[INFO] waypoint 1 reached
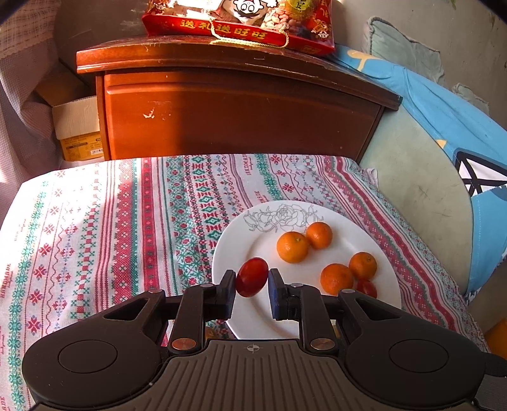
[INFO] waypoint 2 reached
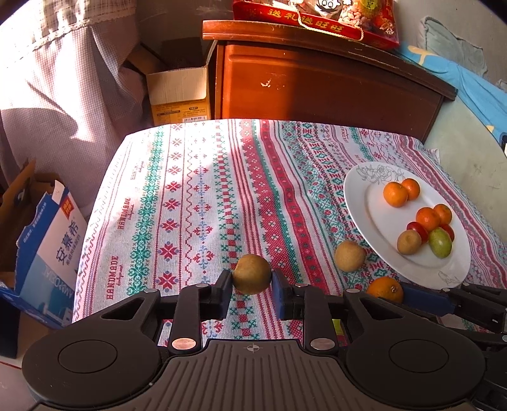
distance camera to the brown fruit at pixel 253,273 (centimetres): 14.0
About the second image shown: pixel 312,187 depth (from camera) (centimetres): 27.2
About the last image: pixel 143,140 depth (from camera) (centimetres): 29.6
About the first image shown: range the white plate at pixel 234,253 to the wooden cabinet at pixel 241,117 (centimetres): 19.3
